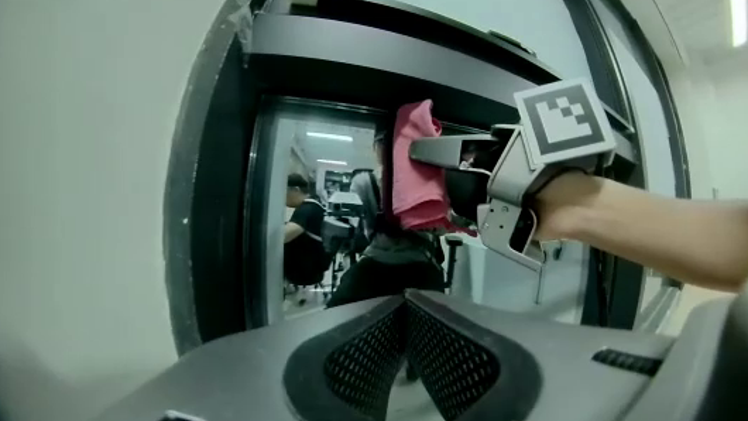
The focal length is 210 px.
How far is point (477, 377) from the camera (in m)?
0.058
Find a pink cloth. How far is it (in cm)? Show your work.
Position in the image: (419, 184)
Opposite edges: (403, 107), (430, 228)
Size in pixels = sqrt((430 - 403)**2 + (228 - 107)**2) = 124 px
Real size ~ 15.6 cm
Distance from the camera = focal length * real size / size in pixels = 210 * 15.6 / 124 = 26.4 cm
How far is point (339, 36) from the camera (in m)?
0.206
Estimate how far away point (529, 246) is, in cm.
18.2
